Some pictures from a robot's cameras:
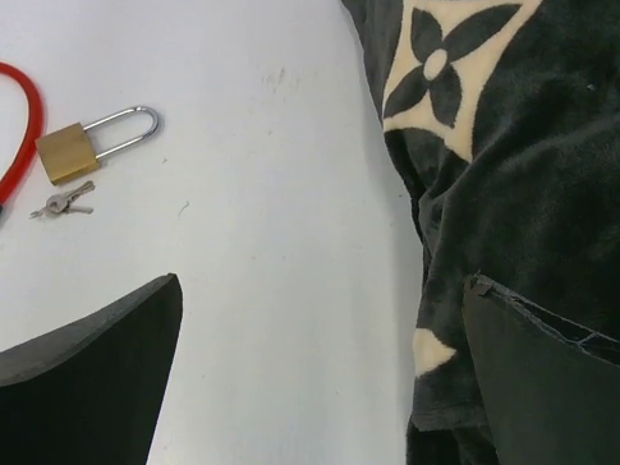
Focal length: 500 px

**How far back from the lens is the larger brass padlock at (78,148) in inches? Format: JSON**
{"answer_in": 18.5}

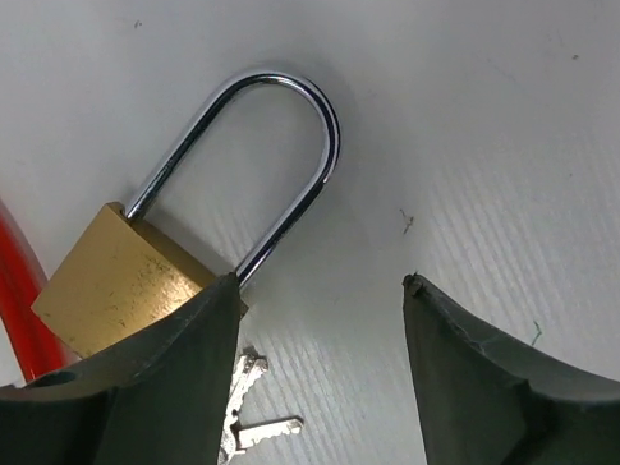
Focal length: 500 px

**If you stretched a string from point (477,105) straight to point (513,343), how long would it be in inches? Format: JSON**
{"answer_in": 3.4}

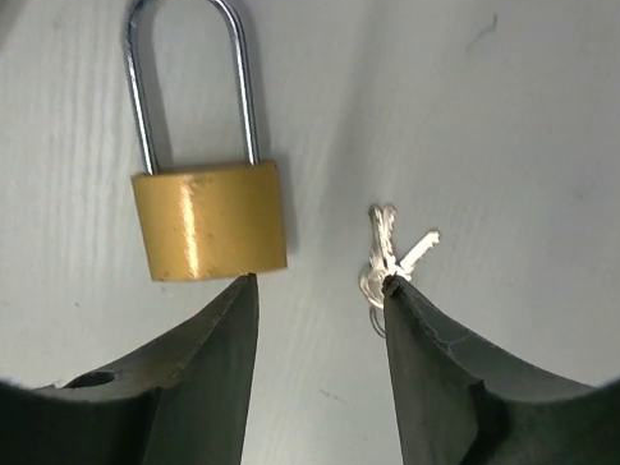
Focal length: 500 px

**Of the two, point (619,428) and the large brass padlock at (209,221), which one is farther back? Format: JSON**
{"answer": "large brass padlock at (209,221)"}

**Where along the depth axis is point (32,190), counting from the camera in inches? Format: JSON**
{"answer_in": 8.2}

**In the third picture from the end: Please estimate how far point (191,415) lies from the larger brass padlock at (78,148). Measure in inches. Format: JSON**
{"answer_in": 10.5}

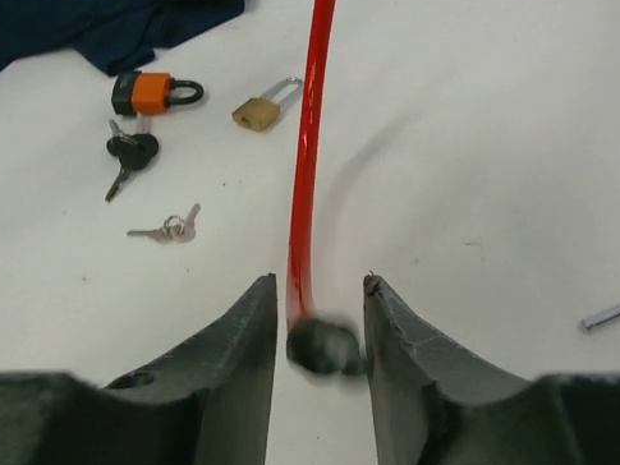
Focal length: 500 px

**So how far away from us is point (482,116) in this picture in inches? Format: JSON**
{"answer_in": 15.0}

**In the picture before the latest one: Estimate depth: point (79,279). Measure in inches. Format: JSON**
{"answer_in": 8.7}

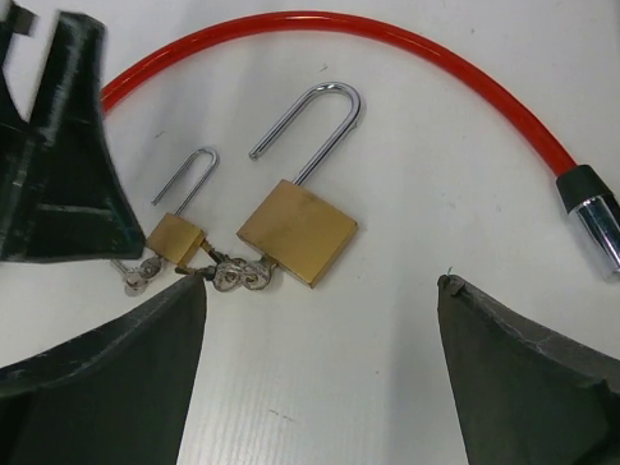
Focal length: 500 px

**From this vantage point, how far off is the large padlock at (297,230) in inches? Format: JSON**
{"answer_in": 11.1}

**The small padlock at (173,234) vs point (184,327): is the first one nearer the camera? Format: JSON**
{"answer": false}

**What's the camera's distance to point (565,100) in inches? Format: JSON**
{"answer_in": 11.7}

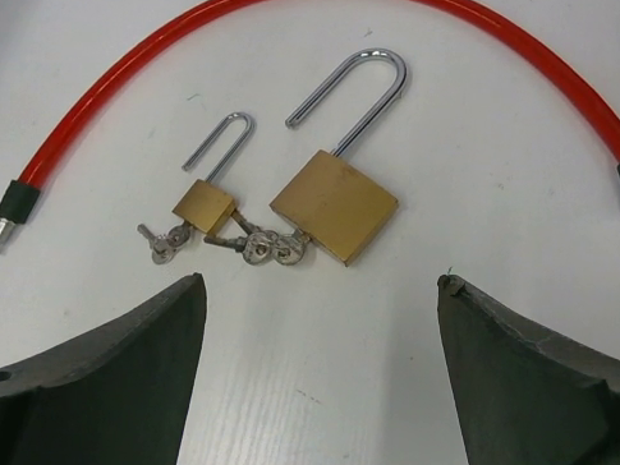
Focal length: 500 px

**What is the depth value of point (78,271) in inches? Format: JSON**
{"answer_in": 12.1}

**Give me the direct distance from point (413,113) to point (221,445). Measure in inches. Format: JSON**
{"answer_in": 8.3}

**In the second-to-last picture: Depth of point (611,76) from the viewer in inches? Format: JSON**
{"answer_in": 11.7}

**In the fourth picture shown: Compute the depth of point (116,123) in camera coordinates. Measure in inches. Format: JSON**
{"answer_in": 16.7}

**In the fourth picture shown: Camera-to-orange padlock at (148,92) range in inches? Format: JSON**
{"answer_in": 16.4}

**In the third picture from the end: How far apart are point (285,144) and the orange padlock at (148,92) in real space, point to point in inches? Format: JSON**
{"answer_in": 5.1}

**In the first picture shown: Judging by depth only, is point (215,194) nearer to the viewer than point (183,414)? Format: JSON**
{"answer": false}

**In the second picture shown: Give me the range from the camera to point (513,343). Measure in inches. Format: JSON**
{"answer_in": 3.6}

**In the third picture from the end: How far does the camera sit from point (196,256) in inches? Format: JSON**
{"answer_in": 12.7}

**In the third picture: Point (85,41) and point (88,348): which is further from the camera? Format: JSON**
{"answer": "point (88,348)"}

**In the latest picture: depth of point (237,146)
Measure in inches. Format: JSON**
{"answer_in": 12.4}

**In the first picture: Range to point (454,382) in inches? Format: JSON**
{"answer_in": 11.1}

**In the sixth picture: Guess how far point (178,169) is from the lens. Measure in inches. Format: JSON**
{"answer_in": 12.6}

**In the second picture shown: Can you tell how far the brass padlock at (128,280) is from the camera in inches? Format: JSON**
{"answer_in": 6.2}

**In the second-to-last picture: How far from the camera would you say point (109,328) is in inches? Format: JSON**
{"answer_in": 4.0}

